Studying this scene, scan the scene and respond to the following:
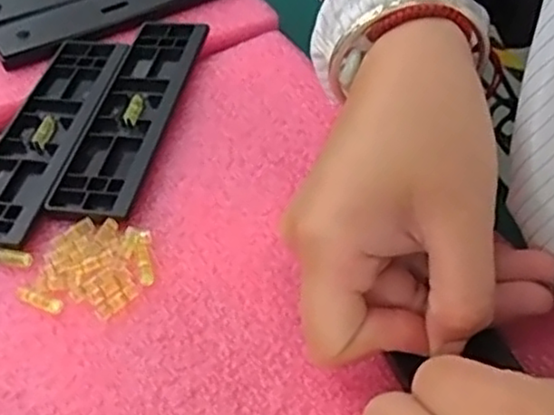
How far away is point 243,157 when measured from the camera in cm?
35.4

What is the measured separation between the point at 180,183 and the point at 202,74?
0.087 m

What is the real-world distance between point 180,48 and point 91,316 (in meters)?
0.188

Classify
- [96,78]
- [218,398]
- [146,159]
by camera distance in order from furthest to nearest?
[96,78]
[146,159]
[218,398]

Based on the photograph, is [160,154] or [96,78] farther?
[96,78]

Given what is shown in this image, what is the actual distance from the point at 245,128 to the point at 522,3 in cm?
14.5

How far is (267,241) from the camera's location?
31.4 cm

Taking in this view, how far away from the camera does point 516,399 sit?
0.175 metres

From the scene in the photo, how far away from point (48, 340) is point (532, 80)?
0.216m

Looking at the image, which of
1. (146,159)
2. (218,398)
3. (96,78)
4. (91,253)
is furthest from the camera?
(96,78)

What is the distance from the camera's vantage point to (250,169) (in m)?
0.348

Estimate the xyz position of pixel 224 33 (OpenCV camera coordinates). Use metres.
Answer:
(-0.033, -0.108, 0.434)

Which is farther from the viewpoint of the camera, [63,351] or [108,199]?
[108,199]

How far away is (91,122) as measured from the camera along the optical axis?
366 millimetres

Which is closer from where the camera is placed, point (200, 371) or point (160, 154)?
point (200, 371)

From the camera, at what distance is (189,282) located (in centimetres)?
29.9

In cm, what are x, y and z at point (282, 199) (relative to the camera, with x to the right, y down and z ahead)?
(0.2, -0.4, 33.5)

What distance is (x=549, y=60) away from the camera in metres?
0.263

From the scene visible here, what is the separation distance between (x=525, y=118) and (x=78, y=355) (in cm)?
19.8

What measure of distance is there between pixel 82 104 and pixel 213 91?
7.3cm

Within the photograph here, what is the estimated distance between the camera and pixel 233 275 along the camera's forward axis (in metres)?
0.301

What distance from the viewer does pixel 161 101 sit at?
37.5 centimetres

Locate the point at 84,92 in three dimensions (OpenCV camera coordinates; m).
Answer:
(-0.108, -0.064, 0.387)
